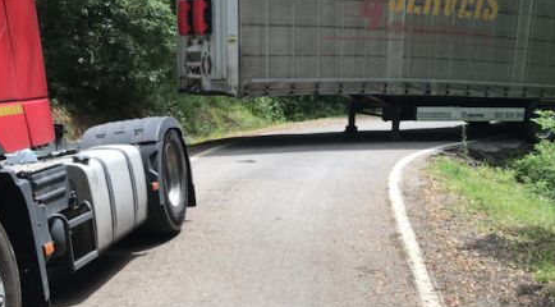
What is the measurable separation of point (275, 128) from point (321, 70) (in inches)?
292

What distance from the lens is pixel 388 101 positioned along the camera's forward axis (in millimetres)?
18147

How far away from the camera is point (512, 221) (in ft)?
27.6

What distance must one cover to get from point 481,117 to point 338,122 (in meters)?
8.46

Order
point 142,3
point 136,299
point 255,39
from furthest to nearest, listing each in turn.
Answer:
point 142,3 > point 255,39 > point 136,299

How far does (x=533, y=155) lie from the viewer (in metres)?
15.1

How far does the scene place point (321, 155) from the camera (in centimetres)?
1483

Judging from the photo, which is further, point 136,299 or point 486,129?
point 486,129

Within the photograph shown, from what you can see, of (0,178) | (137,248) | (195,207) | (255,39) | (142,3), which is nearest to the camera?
(0,178)

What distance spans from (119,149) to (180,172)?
5.31 ft

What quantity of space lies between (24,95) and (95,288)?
208cm

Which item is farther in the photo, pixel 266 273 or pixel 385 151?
pixel 385 151

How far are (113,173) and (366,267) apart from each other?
2424mm

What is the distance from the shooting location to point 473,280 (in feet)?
20.0

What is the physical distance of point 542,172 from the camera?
1413cm

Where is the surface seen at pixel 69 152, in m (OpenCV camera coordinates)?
(-1.78, -0.01, 6.18)

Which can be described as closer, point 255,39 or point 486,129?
point 255,39

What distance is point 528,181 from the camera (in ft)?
46.6

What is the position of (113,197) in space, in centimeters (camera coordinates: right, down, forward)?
(-134, 36, 585)

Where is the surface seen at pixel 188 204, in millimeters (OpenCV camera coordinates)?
(-1017, 579, 8182)

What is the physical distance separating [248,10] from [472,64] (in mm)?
6622

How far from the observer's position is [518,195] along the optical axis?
37.3 feet

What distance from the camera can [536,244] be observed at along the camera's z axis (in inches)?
290
